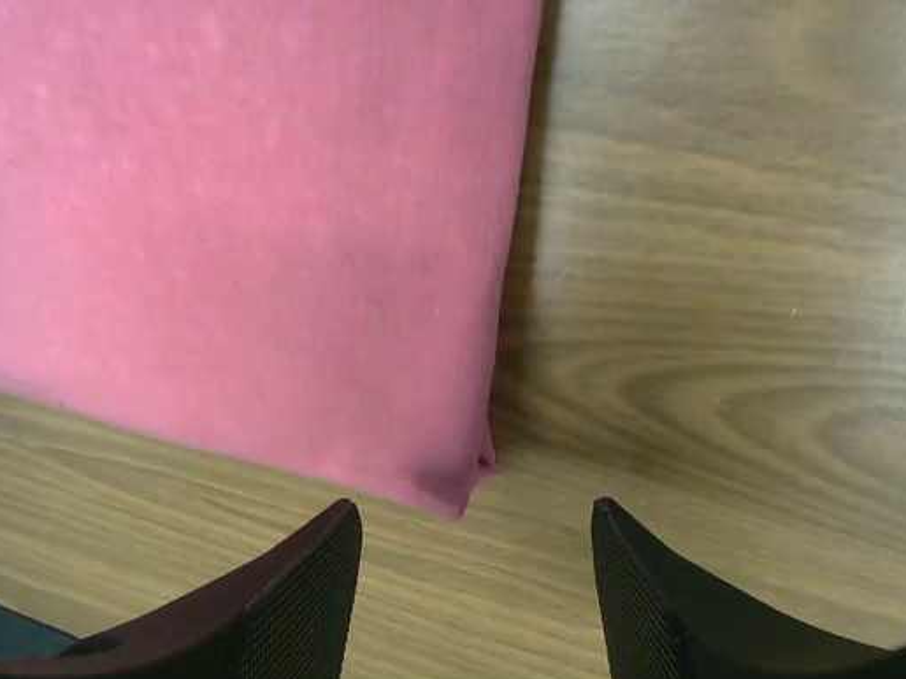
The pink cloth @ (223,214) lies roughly 90 millimeters from the fingertips.
